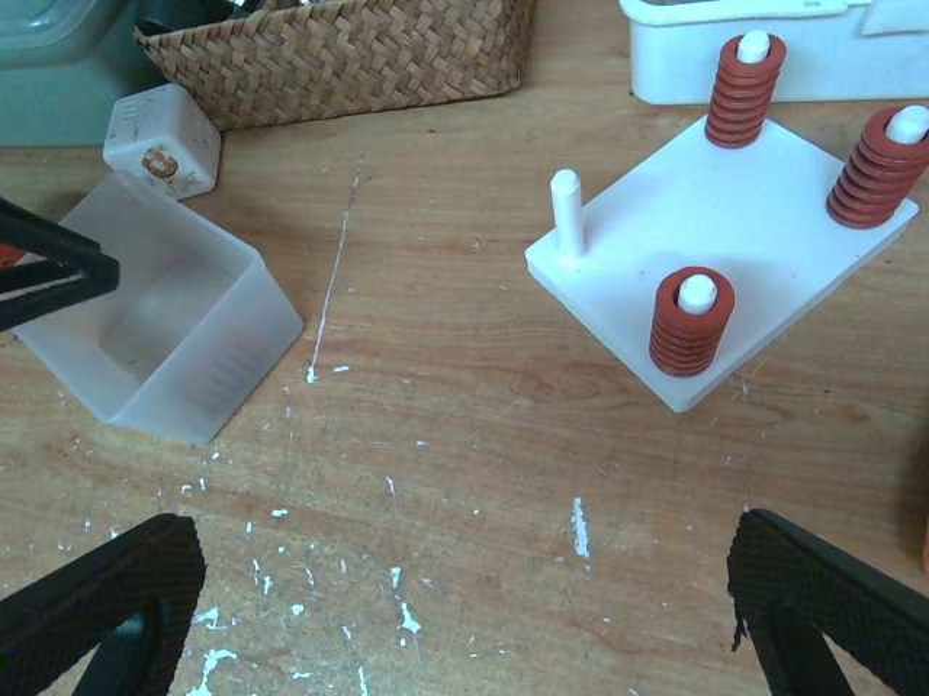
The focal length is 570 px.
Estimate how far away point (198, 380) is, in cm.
28.8
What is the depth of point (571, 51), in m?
0.401
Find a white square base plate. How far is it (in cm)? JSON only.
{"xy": [743, 213], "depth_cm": 29.7}
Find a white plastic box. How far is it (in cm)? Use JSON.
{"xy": [211, 282], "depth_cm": 38.1}
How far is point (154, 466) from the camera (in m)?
0.327
